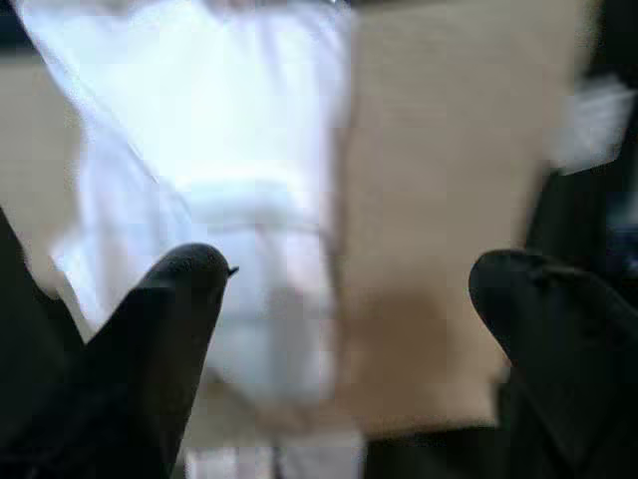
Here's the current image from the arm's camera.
Now determine: the white cloth @ (x=218, y=181) or point (x=346, y=430), which is farther from the camera? Reply in plain English. Point (x=346, y=430), by depth.
Find the distance between point (x=159, y=205) and the white cloth @ (x=218, y=181). Reply in plain English. I'd say 3.1 centimeters.
How far back from point (x=514, y=318) is point (x=159, y=205) along the optical axis? Reply in plain English. Something like 10.5 centimeters.
